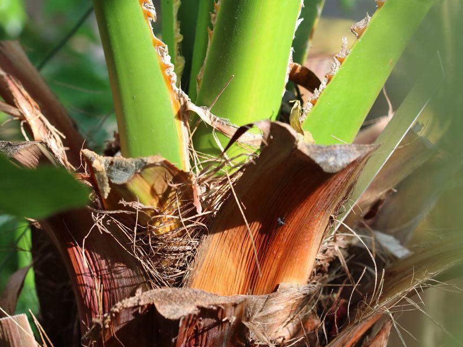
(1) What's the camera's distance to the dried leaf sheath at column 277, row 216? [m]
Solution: 0.452 meters
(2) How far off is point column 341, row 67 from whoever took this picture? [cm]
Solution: 49.4 centimeters
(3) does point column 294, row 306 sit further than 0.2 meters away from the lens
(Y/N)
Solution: Y
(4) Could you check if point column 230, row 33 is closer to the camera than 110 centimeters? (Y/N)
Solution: Y
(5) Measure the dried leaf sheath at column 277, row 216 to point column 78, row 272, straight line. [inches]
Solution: 5.8 inches
